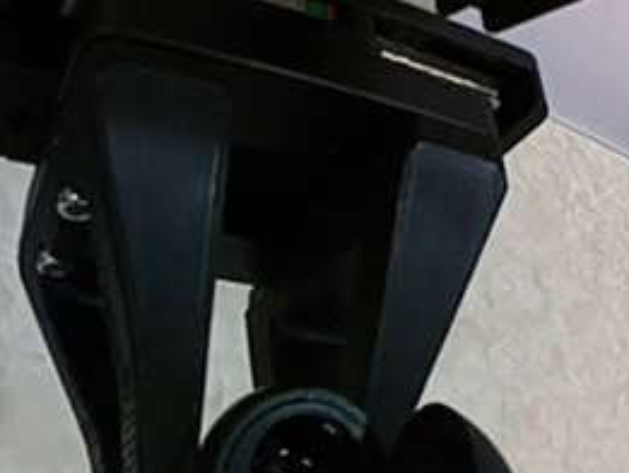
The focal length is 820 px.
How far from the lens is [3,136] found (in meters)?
0.150

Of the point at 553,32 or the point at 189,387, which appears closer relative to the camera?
the point at 189,387

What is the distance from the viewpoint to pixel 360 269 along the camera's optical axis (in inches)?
5.01

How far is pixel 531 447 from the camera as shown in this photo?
0.535 m

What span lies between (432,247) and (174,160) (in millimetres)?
41

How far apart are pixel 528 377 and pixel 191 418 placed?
0.491 m

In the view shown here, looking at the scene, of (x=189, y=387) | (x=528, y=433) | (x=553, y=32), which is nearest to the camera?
(x=189, y=387)

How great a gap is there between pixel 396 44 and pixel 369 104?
1.7 centimetres

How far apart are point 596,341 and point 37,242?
550mm

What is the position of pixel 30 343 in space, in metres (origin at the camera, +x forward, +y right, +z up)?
(0.405, -0.147, -0.053)

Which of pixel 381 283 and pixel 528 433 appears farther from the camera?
pixel 528 433

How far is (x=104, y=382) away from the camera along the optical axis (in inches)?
5.12

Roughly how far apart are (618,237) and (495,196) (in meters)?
0.598

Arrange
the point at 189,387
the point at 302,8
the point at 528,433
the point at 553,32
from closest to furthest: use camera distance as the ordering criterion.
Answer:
1. the point at 189,387
2. the point at 302,8
3. the point at 528,433
4. the point at 553,32

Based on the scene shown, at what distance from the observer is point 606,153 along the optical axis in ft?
2.389

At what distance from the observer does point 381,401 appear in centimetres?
11.7

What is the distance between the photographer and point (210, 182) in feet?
0.365

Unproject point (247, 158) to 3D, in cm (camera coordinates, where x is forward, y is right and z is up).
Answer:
(14.2, -1.2, 1.4)

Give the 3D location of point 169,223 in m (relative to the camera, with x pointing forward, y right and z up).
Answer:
(0.108, -0.019, 0.002)

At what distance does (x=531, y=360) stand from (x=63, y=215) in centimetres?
49.1

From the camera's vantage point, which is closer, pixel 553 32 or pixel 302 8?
pixel 302 8

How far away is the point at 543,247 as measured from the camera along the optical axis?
62.7 centimetres

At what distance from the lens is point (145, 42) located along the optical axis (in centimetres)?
11.3
